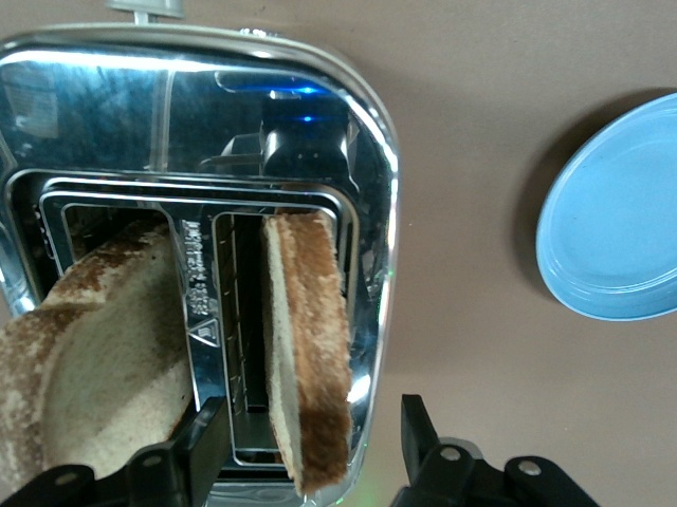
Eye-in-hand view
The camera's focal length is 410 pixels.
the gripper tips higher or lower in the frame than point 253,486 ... higher
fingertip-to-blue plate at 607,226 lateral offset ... 235 mm to the right
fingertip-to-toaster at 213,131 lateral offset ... 30 mm to the left
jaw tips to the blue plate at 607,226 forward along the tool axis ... 188 mm
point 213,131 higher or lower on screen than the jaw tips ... higher
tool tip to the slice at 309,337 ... 62 mm
